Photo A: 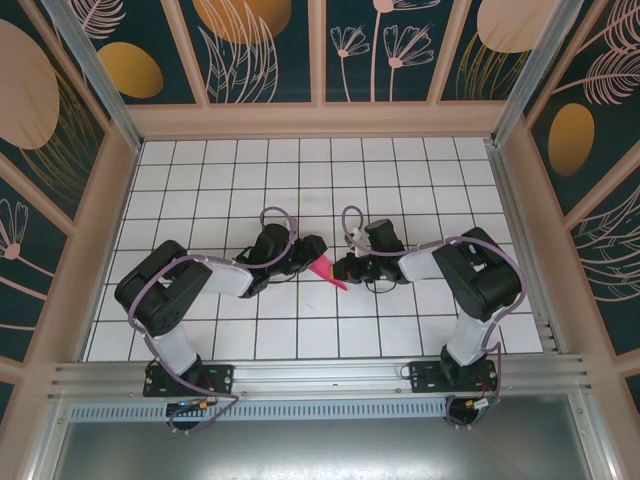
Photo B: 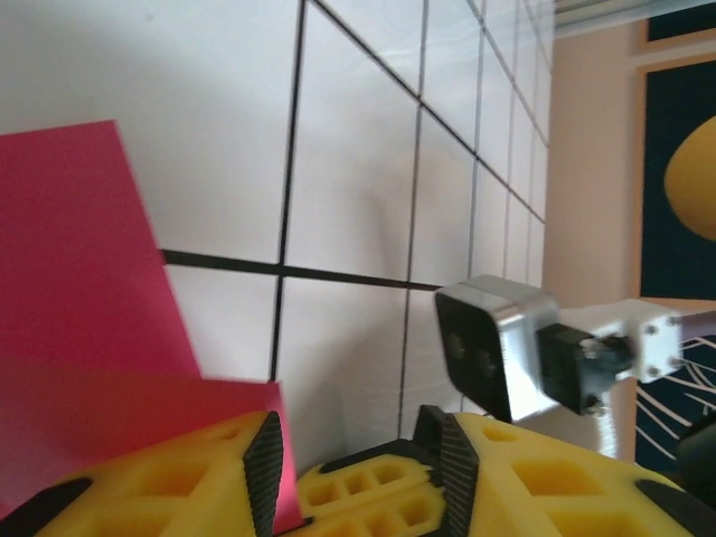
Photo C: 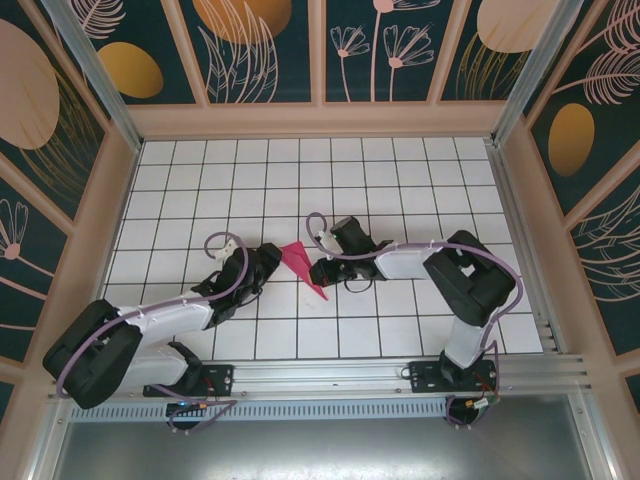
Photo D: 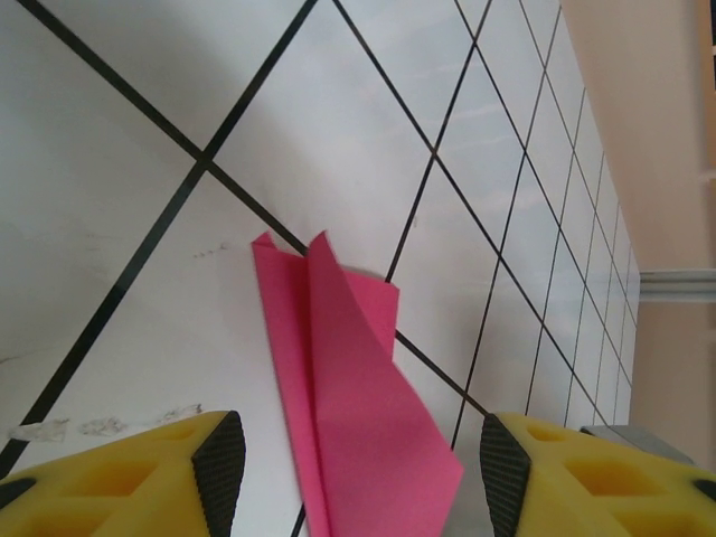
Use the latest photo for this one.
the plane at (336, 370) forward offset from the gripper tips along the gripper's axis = 6.0 cm
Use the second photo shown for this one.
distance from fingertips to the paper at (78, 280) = 6.9 cm
